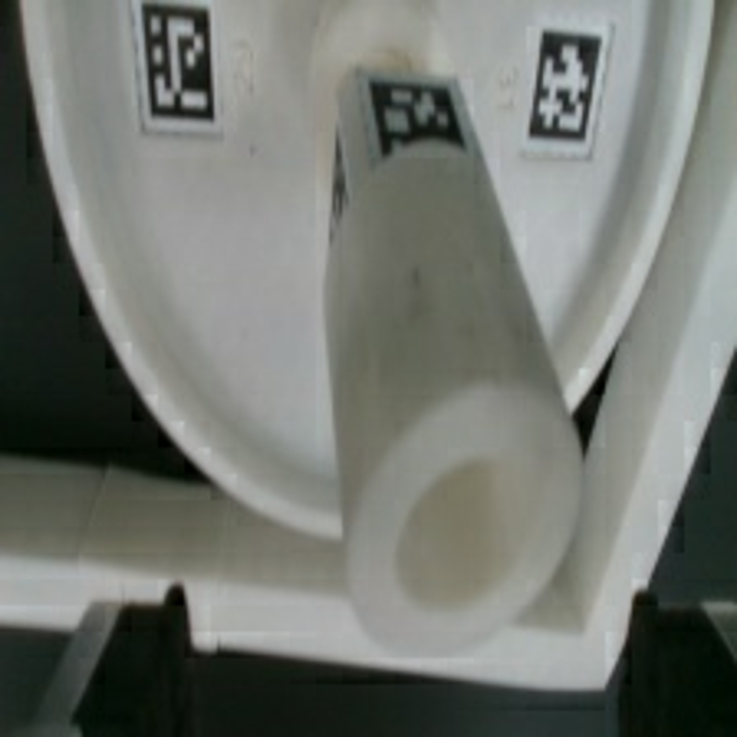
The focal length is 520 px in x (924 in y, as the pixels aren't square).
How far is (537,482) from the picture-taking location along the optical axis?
8.9 cm

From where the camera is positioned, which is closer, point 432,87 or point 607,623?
point 432,87

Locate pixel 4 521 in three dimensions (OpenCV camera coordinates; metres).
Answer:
(-0.131, 0.032, 0.185)

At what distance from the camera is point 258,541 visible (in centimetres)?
20.3

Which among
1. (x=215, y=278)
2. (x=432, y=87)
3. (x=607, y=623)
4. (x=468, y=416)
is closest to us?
(x=468, y=416)

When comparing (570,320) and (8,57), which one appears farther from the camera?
(570,320)

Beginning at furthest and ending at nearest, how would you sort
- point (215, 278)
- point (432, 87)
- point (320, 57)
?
point (215, 278)
point (320, 57)
point (432, 87)

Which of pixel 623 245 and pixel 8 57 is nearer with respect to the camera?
pixel 8 57

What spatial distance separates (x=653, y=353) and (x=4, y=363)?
0.775 ft

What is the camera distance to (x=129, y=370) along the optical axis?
0.174m

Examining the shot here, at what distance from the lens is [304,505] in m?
0.204

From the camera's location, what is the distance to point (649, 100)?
0.583 feet

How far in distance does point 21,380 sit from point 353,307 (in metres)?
0.158

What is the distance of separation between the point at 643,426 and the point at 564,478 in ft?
0.411

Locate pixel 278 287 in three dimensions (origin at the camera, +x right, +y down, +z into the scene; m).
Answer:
(-0.035, -0.015, 0.189)

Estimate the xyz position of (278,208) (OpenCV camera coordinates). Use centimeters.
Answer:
(-3.3, -3.0, 18.0)

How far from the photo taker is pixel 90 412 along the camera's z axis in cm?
20.0

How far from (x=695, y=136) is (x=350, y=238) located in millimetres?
135

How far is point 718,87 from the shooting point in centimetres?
16.6

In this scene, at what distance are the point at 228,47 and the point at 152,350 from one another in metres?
0.063

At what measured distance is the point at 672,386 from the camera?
18.4 cm

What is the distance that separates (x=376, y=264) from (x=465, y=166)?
0.084ft

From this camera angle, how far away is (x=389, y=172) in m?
0.108
